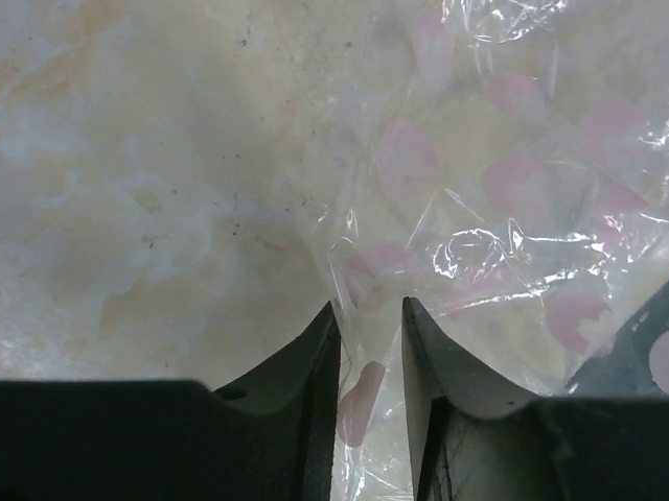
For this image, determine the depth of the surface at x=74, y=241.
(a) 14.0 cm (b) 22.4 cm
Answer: a
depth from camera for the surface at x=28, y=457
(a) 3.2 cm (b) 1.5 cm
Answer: a
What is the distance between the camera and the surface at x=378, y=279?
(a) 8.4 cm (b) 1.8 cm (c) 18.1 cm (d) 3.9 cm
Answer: c
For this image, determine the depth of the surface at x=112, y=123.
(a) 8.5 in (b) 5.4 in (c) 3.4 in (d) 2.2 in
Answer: b
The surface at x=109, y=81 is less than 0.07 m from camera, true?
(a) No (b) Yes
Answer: a
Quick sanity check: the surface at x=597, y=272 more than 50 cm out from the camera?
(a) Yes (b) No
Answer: b
